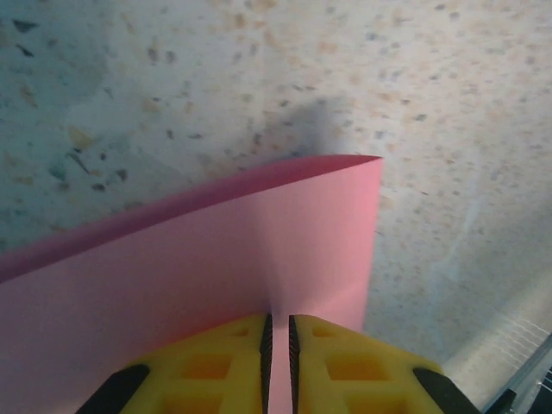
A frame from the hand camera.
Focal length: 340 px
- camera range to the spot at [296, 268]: 8.8 cm
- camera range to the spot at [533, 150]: 18.3 cm
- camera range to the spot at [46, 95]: 5.3 cm
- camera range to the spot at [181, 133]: 6.8 cm
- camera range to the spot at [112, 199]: 6.5 cm
